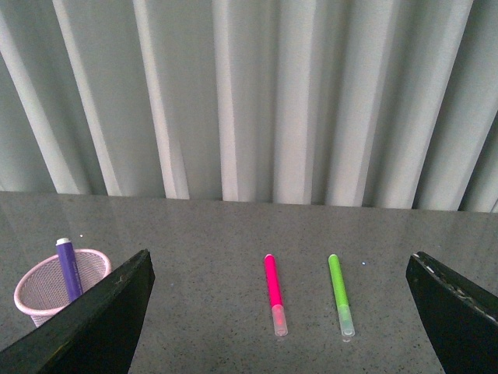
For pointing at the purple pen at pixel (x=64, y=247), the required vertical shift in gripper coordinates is down.
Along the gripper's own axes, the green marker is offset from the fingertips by 11.6 centimeters right, 25.9 centimeters down and 23.7 centimeters forward.
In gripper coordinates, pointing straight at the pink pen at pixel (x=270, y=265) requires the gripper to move down.
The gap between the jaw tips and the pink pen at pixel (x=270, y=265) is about 37.9 centimeters.
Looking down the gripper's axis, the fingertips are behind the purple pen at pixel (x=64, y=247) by 18.8 centimeters.
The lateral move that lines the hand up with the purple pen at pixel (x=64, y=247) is 21.4 centimeters left.
